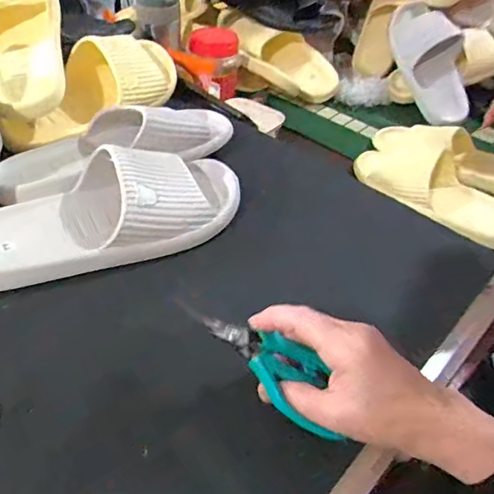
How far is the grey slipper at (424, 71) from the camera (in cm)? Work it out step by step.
Edge pixels: (421, 2), (433, 125)
Real size across the view ≈ 23.5 cm
Size in pixels = √((433 − 421)² + (125 − 2)²) = 124 px
Focal length ≈ 510 px
Depth = focal length × real size ÷ size in pixels = 510 × 23.5 ÷ 124 = 96.7 cm
